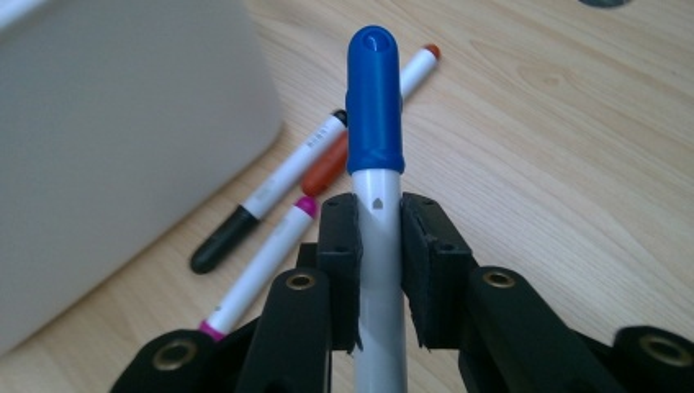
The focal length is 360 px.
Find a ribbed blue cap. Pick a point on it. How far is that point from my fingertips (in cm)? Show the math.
Where the fingertips would meet: at (374, 224), depth ≈ 11.2 cm
Ribbed blue cap: at (374, 102), depth ≈ 10.8 cm
Forward = object depth - fingertip depth = 10.8 - 11.2 = -0.4 cm
Right of the fingertips ≈ 0.0 cm
Down from the fingertips ≈ -3.7 cm
Straight-line distance = √(forward² + right² + down²) = √((-0.4)² + 0.0² + (-3.7)²) = 3.7 cm
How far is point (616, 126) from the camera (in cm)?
22.5
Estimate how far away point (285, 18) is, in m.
0.278
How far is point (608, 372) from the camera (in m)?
0.050
